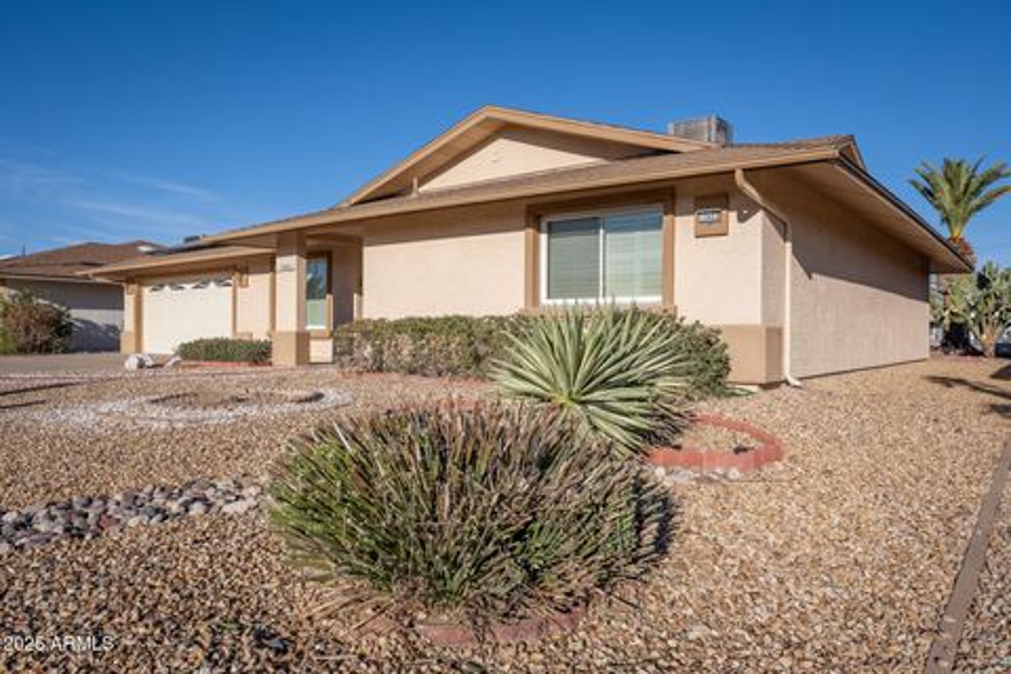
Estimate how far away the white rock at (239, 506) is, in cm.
496.5
